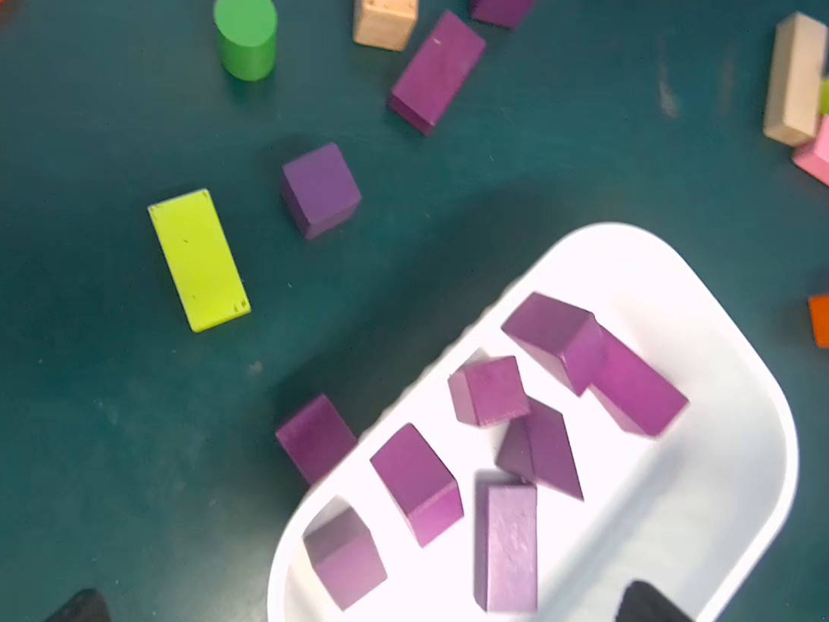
Relative to the green cylinder seen at (245, 32), is the camera's pointing error a rightward one? Answer: yes
Nudge the green cylinder seen at (245, 32) a little leftward in the picture: are the stray bricks seen at (436, 71) and the green cylinder seen at (245, 32) then further apart or closer together? Answer: further apart
